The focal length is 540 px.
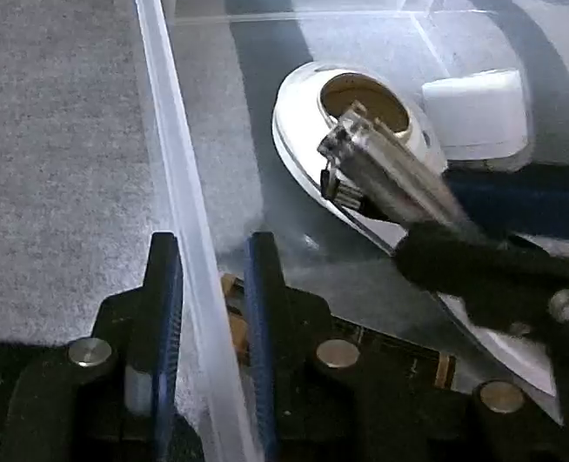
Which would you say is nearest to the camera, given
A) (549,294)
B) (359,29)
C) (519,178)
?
(549,294)

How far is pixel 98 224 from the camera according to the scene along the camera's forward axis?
16.6 centimetres

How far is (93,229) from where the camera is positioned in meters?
0.17

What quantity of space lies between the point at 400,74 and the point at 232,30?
76mm

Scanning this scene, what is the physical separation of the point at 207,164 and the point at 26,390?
125mm

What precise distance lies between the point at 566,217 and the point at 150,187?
5.06 inches

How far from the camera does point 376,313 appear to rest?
174mm

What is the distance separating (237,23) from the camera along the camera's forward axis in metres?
0.22

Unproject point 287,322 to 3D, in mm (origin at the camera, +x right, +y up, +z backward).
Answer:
(1, -16, -92)

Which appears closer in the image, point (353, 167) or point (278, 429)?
point (278, 429)

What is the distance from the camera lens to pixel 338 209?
0.16 m

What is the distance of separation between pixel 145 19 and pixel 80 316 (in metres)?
0.09

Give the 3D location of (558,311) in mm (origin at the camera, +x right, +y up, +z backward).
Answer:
(54, -18, -95)

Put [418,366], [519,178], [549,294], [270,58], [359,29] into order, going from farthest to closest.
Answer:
[359,29] → [270,58] → [418,366] → [519,178] → [549,294]

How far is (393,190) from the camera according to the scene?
0.13 m

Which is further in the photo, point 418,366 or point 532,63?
point 532,63

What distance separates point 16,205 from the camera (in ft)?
0.53

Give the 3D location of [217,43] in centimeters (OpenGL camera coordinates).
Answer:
(-2.7, 7.7, -21.0)

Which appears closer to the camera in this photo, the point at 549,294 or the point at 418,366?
the point at 549,294

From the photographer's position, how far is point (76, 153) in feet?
0.57

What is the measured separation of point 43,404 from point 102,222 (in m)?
0.11

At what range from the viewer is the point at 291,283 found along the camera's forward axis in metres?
0.17

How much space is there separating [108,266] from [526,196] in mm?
121
